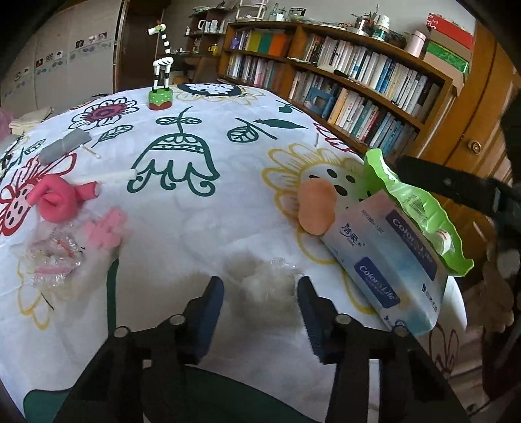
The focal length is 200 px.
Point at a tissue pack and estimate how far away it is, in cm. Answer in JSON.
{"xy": [387, 257], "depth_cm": 12.5}
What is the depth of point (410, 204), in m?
0.229
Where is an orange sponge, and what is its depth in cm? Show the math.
Pixel: (316, 208)
Opposite edges: (298, 207), (335, 207)
Size in pixels = 335 - 298 = 37 px
Physical size ≈ 3.3 cm
Depth = focal length × physical size / size in pixels = 200 × 3.3 / 37 = 17.8 cm
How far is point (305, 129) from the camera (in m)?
0.342
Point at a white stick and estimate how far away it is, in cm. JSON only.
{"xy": [107, 177], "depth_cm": 15.4}
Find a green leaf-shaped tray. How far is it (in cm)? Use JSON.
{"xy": [420, 208], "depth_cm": 21.9}
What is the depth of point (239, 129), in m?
0.270
